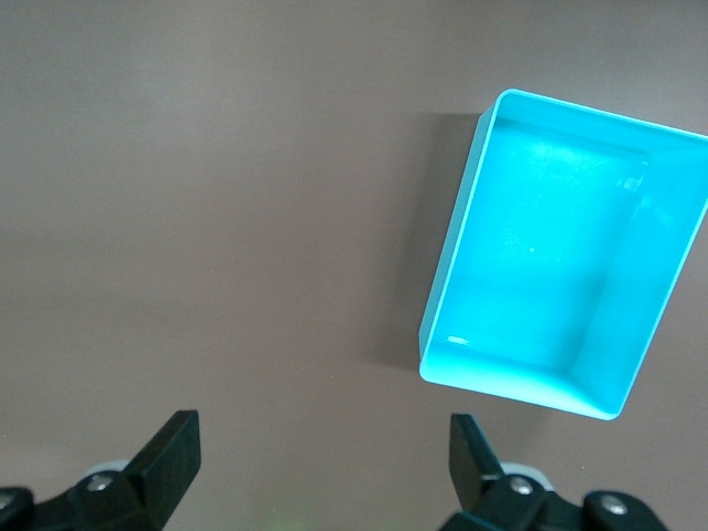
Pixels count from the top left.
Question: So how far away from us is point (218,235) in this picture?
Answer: 55.7 cm

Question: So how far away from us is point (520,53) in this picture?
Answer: 49.9 cm

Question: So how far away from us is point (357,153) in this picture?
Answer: 53.0 cm

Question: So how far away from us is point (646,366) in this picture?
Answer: 58.4 cm

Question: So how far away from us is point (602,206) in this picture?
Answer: 53.4 cm

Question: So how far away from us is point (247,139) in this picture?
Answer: 52.9 cm

